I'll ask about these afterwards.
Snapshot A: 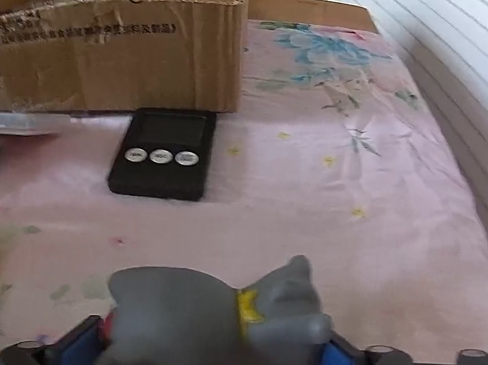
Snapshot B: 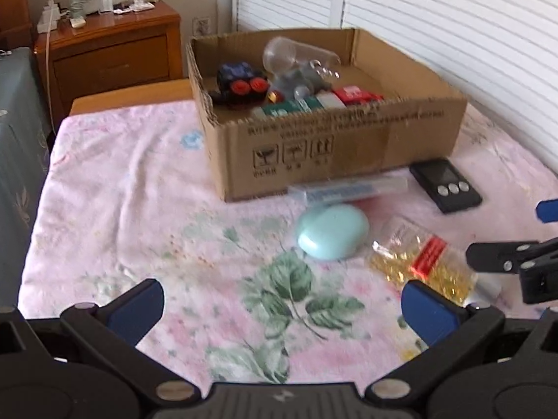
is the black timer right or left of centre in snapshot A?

left

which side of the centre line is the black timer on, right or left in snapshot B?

right

